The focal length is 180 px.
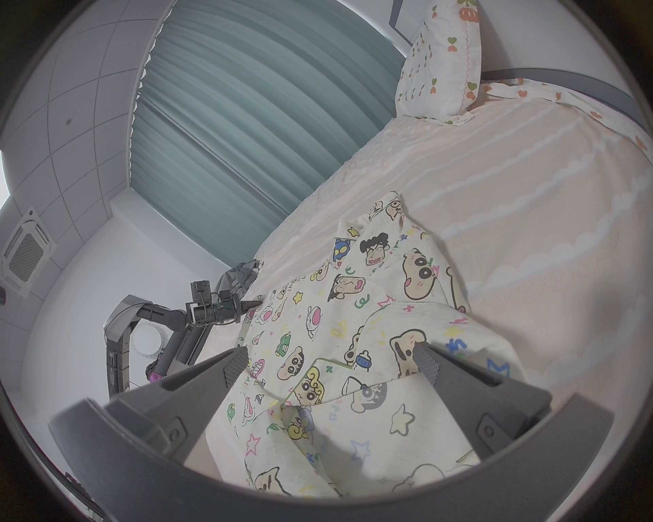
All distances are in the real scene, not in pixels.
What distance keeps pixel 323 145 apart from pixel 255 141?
60.4cm

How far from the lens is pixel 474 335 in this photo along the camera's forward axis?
73 millimetres

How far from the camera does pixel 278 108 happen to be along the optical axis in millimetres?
1078

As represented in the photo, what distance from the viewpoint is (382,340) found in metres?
0.134

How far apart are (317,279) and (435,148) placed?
1.171ft

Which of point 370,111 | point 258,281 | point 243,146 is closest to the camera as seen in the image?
point 258,281

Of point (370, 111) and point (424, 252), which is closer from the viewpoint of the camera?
point (424, 252)

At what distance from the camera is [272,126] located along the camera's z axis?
118.8 centimetres

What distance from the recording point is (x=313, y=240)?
51.1 cm

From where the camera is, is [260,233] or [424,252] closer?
[424,252]

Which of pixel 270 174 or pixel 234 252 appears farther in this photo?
pixel 234 252

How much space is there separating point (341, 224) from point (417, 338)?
243 millimetres

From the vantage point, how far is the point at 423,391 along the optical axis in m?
0.093

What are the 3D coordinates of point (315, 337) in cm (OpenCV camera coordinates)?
(-1.5, 10.5, 22.9)

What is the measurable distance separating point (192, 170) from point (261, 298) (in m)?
1.986

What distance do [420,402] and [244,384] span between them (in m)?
0.296

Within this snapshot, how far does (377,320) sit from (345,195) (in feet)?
1.492

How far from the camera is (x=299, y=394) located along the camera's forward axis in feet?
0.547

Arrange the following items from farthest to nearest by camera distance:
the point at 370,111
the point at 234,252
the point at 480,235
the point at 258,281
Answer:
the point at 234,252, the point at 370,111, the point at 258,281, the point at 480,235

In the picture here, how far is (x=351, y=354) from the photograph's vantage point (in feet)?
0.556

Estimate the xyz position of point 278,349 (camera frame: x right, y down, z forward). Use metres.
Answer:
(-0.083, 0.155, 0.284)

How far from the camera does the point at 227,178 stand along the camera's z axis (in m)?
1.581

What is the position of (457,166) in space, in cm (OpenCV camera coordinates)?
(20.1, -14.5, 20.9)
